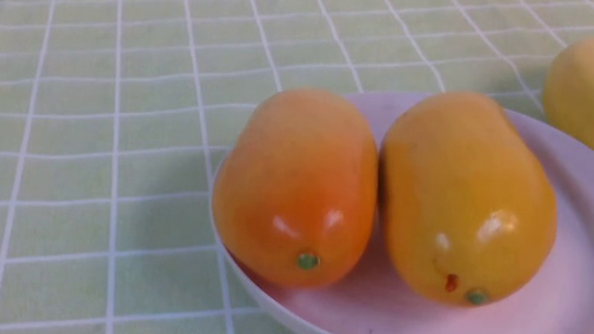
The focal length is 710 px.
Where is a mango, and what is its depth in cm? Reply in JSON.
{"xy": [468, 218], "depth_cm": 24.8}
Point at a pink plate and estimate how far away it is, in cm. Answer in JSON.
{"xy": [366, 318], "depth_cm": 28.5}
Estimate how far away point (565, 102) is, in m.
0.36
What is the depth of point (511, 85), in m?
0.42
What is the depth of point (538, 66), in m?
0.43
